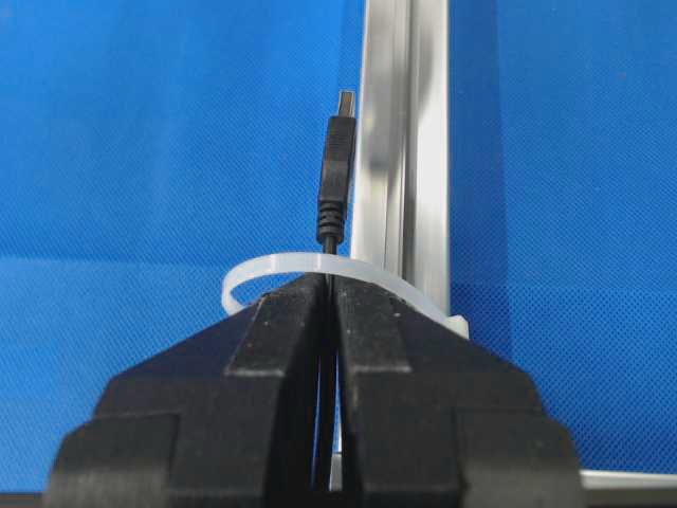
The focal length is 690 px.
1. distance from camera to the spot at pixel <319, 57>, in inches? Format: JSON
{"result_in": 10.7}
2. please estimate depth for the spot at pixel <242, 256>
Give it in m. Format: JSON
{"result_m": 0.237}
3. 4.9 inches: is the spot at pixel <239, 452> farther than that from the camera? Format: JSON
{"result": false}
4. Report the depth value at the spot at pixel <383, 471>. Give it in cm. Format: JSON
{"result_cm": 6.7}
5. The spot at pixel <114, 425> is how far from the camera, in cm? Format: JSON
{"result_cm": 7.2}
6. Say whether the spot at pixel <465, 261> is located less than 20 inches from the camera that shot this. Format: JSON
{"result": true}
